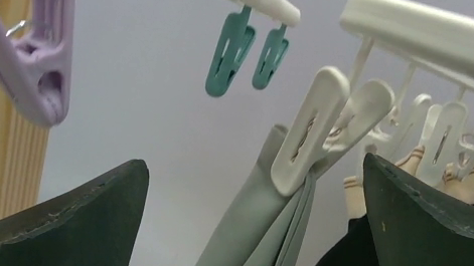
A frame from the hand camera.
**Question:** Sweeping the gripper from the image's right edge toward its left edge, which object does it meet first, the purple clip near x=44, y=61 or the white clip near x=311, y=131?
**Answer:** The white clip

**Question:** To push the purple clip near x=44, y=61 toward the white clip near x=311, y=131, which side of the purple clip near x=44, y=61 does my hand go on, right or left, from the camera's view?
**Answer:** Left

